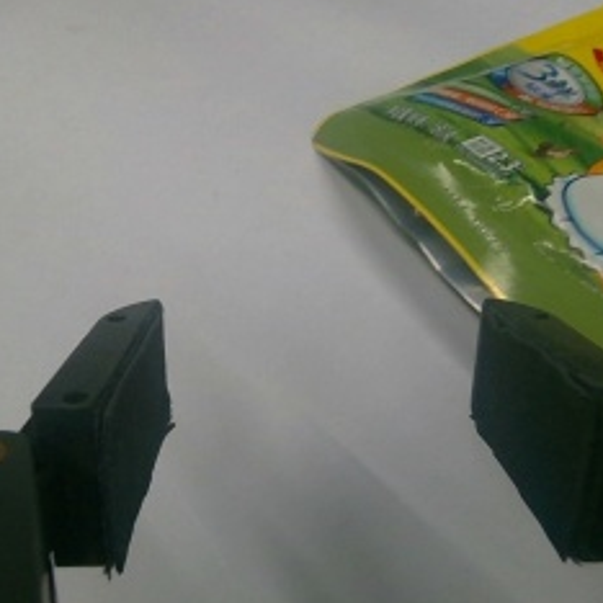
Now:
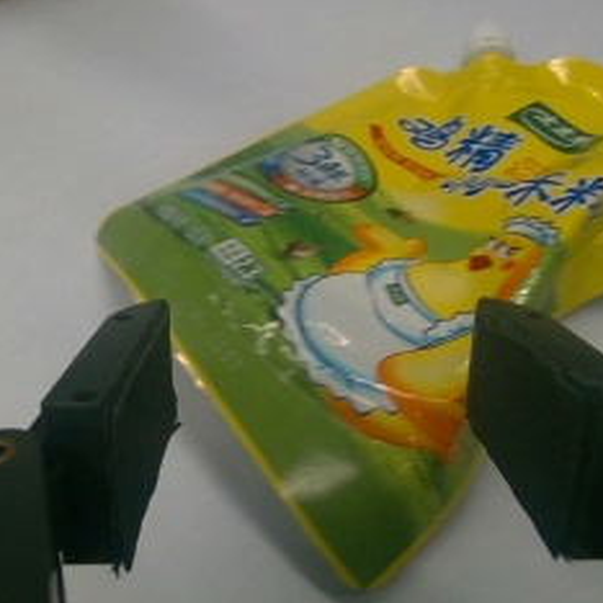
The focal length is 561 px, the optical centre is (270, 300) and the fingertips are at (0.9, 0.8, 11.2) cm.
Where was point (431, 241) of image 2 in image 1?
out of view
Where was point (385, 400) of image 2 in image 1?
out of view
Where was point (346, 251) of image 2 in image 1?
[600, 155]
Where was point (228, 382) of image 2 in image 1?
[495, 260]
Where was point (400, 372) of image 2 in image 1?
out of view
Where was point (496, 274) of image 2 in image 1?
out of view
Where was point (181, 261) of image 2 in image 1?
[431, 153]
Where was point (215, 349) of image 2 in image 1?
[480, 230]
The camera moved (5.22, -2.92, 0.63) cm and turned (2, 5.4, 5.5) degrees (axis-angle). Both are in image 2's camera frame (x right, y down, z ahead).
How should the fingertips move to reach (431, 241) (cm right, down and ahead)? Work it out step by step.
Match in image 1: out of view, so can't triangulate
Depth by eye ~ 16.8 cm
Right of the camera = (x - centre x) * depth / focal length = (431 - 270) * 16.8 / 561 = 4.8 cm
Down from the camera = (y - centre y) * depth / focal length = (241 - 300) * 16.8 / 561 = -1.8 cm
From the fingertips = (right, down, depth) - fingertips = (4.8, -1.8, 16.8) - (0.9, 0.8, 11.2) = (3.9, -2.6, 5.6) cm
Between the fingers? no
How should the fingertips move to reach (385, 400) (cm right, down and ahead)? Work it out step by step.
Match in image 1: out of view, so can't triangulate
Depth by eye ~ 13.0 cm
Right of the camera = (x - centre x) * depth / focal length = (385 - 270) * 13.0 / 561 = 2.7 cm
Down from the camera = (y - centre y) * depth / focal length = (400 - 300) * 13.0 / 561 = 2.3 cm
From the fingertips = (right, down, depth) - fingertips = (2.7, 2.3, 13.0) - (0.9, 0.8, 11.2) = (1.8, 1.5, 1.8) cm
Between the fingers? no
